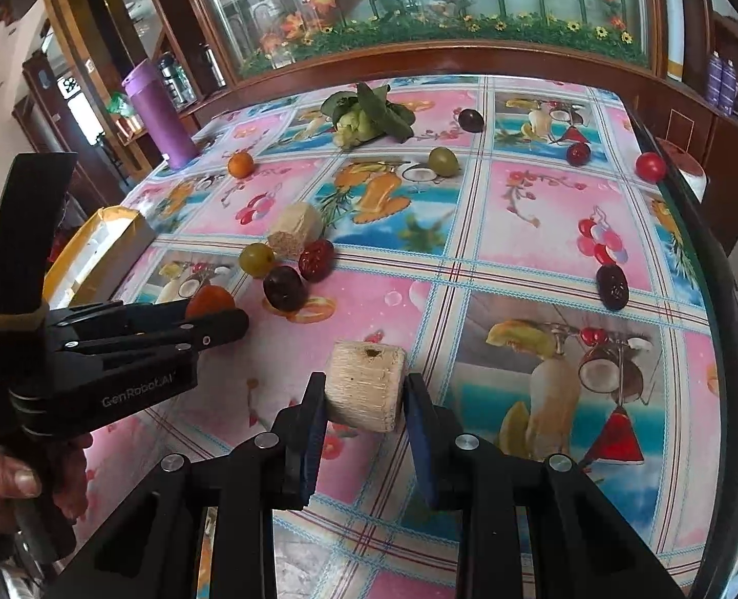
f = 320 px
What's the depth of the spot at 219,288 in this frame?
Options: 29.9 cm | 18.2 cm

18.2 cm

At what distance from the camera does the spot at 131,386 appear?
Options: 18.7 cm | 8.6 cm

8.6 cm

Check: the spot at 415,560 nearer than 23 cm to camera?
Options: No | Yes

Yes

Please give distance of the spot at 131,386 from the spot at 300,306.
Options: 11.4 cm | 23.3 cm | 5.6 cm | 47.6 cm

11.4 cm

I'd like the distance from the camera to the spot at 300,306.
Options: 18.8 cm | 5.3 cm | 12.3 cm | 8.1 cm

18.8 cm

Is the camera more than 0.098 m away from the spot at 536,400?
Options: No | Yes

Yes

